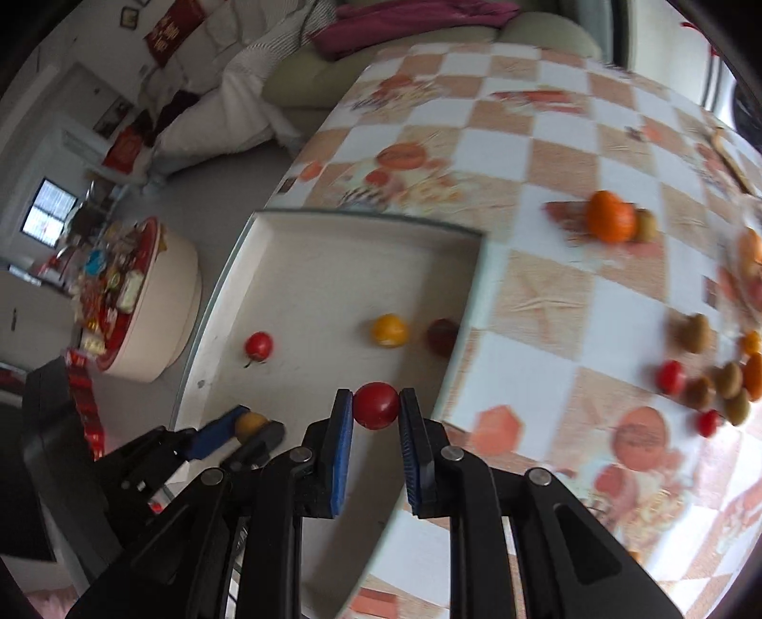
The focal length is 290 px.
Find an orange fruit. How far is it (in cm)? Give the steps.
Location: (390, 329)
Endpoints: (372, 330), (408, 330)
Span in pixels = 408 - 372 = 36 px
True span ≈ 2.2 cm
Distance = focal length × true span / span in pixels = 290 × 2.2 / 36 = 17.7 cm
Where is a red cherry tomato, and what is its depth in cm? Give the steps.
Location: (376, 400)
Endpoints: (376, 382), (376, 429)
Span in pixels = 429 - 382 = 47 px
True span ≈ 2.0 cm
Distance = focal length × true span / span in pixels = 290 × 2.0 / 47 = 12.3 cm
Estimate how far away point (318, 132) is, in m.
0.31
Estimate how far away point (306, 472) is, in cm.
7.3
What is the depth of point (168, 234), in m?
1.02
